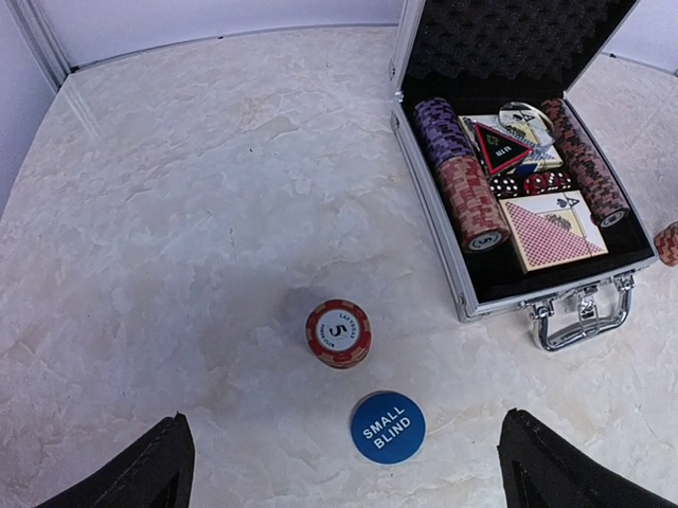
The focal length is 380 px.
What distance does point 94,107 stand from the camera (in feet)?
1.222

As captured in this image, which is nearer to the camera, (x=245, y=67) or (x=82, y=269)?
(x=82, y=269)

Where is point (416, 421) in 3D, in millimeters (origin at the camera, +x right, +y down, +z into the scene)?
(51, 111, 228)

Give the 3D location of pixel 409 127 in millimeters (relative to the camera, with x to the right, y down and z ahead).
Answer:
(59, -108, 304)

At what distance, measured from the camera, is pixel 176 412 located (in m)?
0.229

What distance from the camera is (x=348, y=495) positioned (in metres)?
0.208

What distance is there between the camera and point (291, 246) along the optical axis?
289mm

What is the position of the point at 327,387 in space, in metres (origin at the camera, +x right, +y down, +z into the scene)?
(-0.008, 0.090, 0.241)

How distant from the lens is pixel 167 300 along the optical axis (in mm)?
267

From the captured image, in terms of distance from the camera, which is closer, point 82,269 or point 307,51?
point 82,269

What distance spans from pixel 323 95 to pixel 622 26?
1.869 feet

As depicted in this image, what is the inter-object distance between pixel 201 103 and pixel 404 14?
23.4cm

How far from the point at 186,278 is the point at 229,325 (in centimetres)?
5.3

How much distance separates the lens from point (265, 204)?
0.305 metres

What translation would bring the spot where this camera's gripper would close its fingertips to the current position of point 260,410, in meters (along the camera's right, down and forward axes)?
(-0.055, 0.054, 0.139)

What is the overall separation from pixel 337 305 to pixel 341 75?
0.908ft

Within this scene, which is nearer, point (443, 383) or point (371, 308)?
point (443, 383)

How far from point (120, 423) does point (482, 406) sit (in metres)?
0.261

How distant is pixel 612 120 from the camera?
379mm

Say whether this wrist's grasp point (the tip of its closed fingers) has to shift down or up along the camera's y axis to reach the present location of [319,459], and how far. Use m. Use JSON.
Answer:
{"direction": "down", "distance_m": 0.083}

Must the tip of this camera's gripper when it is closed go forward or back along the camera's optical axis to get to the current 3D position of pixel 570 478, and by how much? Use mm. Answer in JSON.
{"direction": "back", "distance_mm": 38}

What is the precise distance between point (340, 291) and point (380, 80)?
24.8 cm

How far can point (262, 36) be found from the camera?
426 mm

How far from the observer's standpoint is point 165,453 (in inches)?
3.10

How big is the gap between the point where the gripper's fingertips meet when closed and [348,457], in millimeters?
150
